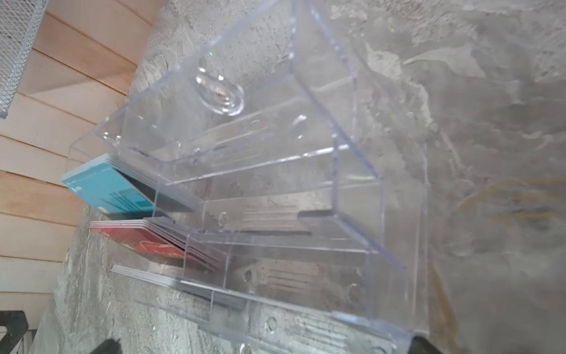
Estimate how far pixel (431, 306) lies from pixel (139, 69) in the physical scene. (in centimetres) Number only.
48.1

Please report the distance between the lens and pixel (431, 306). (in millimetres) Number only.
121

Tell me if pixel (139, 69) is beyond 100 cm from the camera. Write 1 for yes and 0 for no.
0

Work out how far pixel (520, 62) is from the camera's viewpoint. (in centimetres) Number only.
12.6

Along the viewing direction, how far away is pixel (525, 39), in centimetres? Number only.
12.7

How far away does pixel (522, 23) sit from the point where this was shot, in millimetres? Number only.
130

